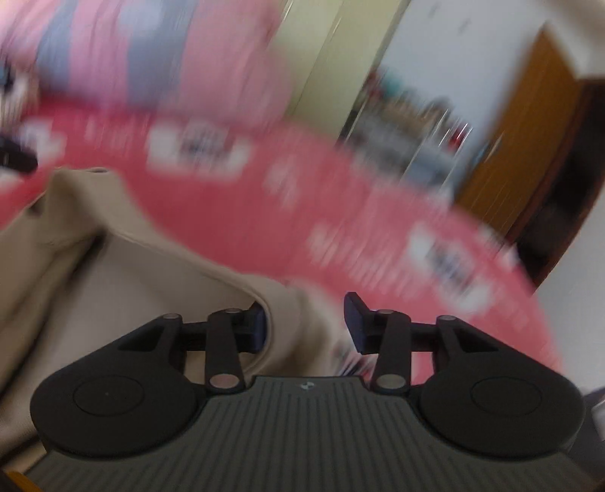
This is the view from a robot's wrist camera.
depth from camera for the spot at pixel (412,30)
Measure in inches.
=> approx. 67 in
Does the spot at pixel (469,357) appear deeper in the image than the spot at pixel (150,78)? Answer yes or no.
=> no
What is the depth value of the spot at pixel (478,55)? Measure in inches.
=> approx. 63 in
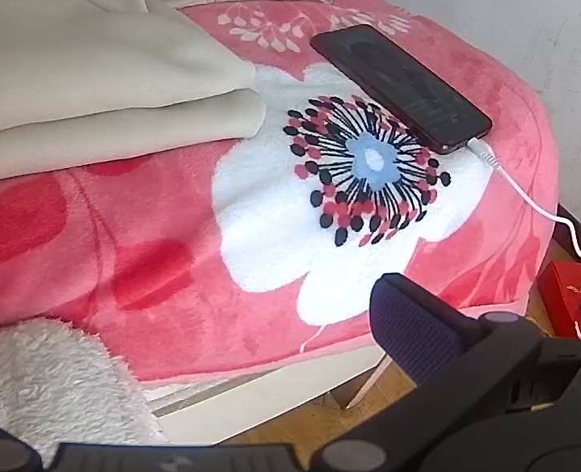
depth from camera for the spot at pixel (8,73)
Measure in inches.
=> approx. 11 in
Does the spot at pixel (569,17) appear deeper in the image than the spot at pixel (129,121)? Answer yes or no.
=> yes
What is the depth value of the spot at pixel (451,411)? Measure in inches.
=> approx. 3 in
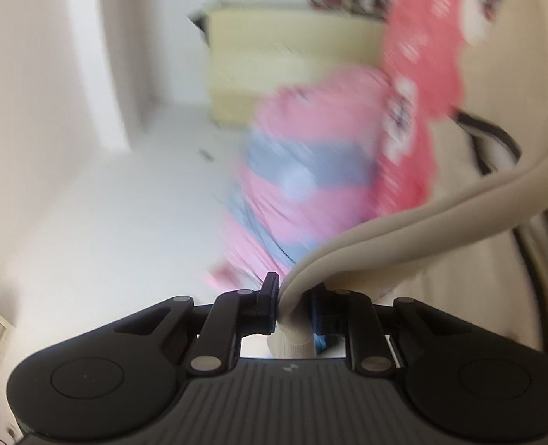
depth from camera for the spot at pixel (121,124)
Measure in inches.
=> approx. 86 in
Does the spot at pixel (361,344) appear deeper in the image than the spot at pixel (57,290)? Answer yes or no.
=> no
What is the depth value of the spot at pixel (99,126)? Measure in inches.
=> approx. 88 in
